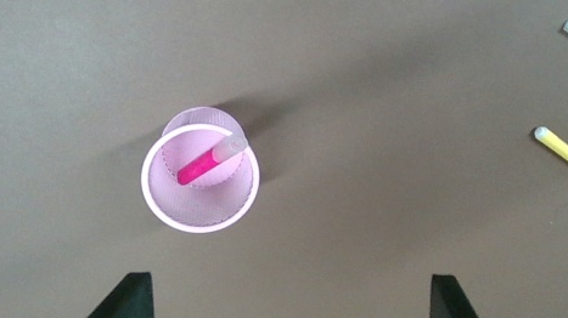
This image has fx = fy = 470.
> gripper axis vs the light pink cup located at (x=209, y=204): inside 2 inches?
No.
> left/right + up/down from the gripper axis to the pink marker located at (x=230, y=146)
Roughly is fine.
Left: 2 inches and up: 1 inch.
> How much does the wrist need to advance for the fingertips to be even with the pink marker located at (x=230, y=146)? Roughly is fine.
8 inches.
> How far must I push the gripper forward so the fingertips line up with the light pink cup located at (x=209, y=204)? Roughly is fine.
10 inches.
